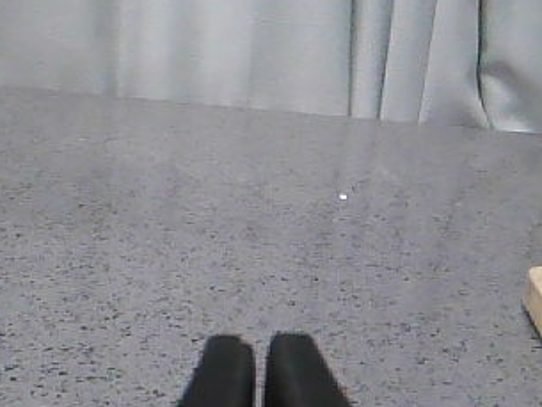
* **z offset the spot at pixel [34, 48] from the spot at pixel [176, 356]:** 14.2in
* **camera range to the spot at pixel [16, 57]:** 27.8in
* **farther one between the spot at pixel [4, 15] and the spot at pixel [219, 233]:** the spot at pixel [4, 15]
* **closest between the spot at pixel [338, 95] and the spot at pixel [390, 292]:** the spot at pixel [390, 292]
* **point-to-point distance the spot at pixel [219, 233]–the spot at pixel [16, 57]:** 13.0in
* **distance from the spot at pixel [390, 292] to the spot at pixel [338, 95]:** 13.1in
